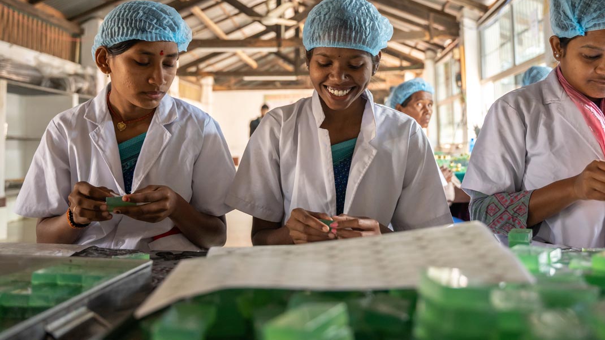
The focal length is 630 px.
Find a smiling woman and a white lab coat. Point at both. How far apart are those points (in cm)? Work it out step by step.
Smiling woman: at (338, 144), depth ~ 153.8 cm
White lab coat: at (310, 170), depth ~ 151.0 cm
Difference in the image plane ~ 9.2 cm
Depth difference = 153.8 - 151.0 = 2.8 cm
Straight-line distance = sqrt(difference in the image plane**2 + depth difference**2) = sqrt(9.2**2 + 2.8**2) = 9.6 cm
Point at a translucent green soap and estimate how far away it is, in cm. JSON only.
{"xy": [452, 289], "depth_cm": 66.6}
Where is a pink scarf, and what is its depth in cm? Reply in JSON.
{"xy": [597, 116], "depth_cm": 151.7}
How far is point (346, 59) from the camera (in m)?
1.49
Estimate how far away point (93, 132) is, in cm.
154.7
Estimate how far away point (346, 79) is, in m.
1.48
